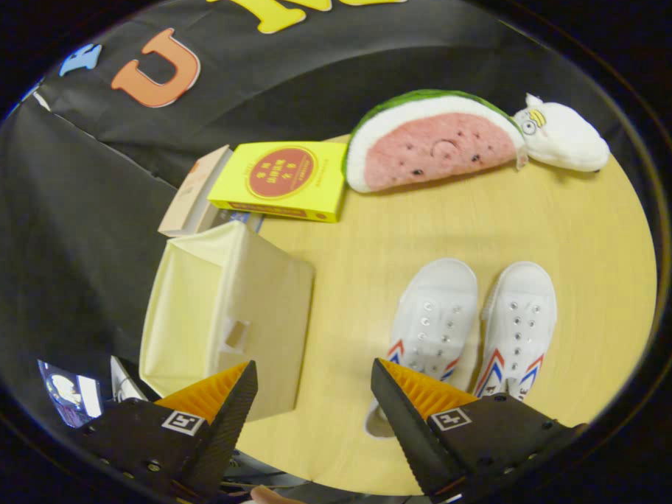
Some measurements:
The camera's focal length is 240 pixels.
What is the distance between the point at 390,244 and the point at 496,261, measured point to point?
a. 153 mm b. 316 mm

a

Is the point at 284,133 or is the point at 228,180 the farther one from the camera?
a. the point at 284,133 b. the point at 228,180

a

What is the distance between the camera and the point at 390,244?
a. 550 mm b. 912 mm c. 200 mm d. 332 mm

d

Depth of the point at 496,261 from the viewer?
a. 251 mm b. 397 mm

a

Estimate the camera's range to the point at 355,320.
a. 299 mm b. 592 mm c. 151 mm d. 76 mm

a

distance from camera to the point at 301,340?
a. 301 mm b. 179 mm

a

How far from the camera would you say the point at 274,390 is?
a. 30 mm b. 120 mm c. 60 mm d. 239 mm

d

